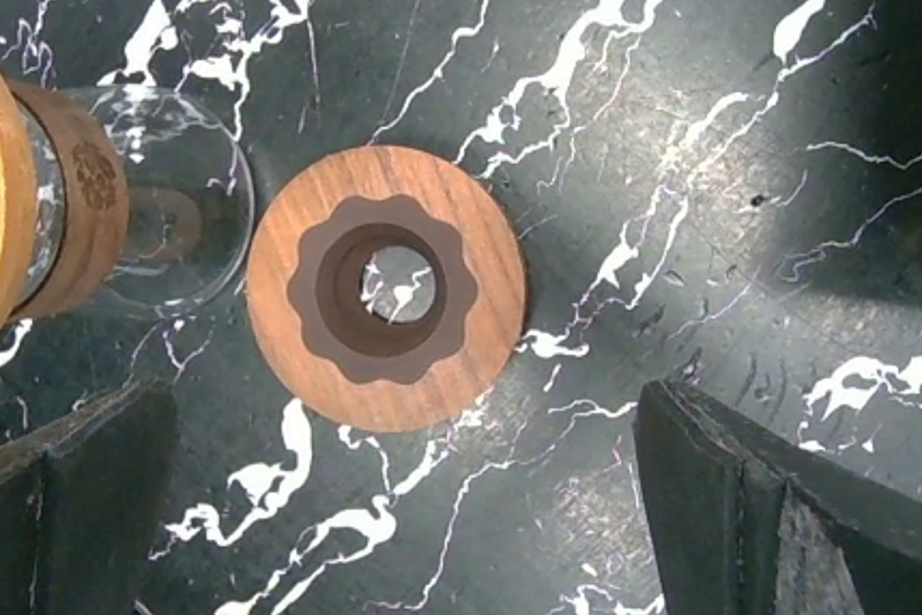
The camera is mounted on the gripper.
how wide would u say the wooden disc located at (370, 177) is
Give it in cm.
In reality, the wooden disc located at (370, 177) is 9.9 centimeters wide.
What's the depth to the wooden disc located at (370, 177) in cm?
The wooden disc located at (370, 177) has a depth from the camera of 29.1 centimeters.
